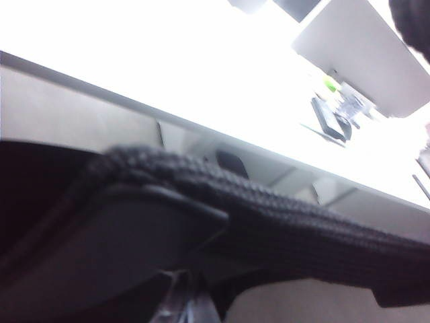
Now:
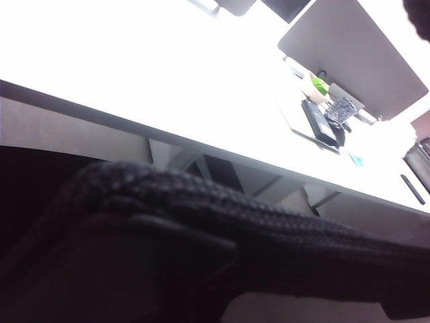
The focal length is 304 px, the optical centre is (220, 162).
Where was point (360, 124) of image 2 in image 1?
[371, 123]
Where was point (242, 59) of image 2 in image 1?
[251, 55]
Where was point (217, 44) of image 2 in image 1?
[227, 40]
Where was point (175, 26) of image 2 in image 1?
[187, 21]
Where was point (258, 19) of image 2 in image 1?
[270, 17]
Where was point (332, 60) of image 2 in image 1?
[343, 58]
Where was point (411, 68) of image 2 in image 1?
[423, 68]
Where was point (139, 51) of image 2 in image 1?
[151, 42]
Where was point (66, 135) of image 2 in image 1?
[83, 128]
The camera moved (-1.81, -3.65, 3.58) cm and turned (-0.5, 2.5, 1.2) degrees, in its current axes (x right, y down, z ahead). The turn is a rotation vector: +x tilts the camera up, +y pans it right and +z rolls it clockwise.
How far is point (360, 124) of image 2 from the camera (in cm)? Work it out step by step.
Match in image 1: (371, 123)
Lens distortion: small
Without the rotation = (371, 123) rotated by (0.5, -2.5, -1.2) degrees = (354, 118)
Disparity in x = 354 - 360 = -6 px, too small to triangulate
Depth ~ 175.7 cm
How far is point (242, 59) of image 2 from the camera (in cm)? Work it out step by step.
Match in image 1: (251, 55)
Lens distortion: small
Without the rotation = (251, 55) rotated by (0.5, -2.5, -1.2) degrees = (235, 52)
Disparity in x = 235 - 242 = -7 px, too small to triangulate
Depth ~ 98.7 cm
